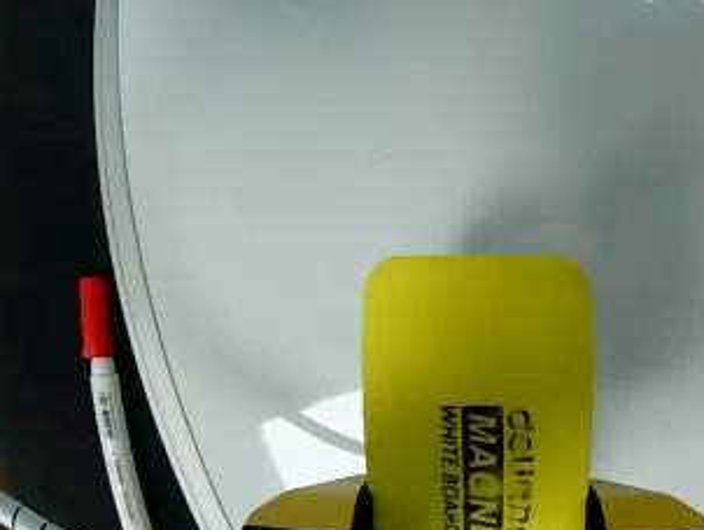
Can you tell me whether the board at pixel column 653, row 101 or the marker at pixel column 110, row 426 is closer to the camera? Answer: board
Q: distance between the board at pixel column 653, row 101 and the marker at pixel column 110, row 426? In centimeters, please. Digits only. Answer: 28
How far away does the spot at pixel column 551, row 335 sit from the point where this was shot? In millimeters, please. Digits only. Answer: 89
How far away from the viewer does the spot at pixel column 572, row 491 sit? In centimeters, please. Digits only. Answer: 8
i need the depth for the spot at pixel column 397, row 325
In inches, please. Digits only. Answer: 4
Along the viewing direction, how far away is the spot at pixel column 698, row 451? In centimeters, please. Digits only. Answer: 15
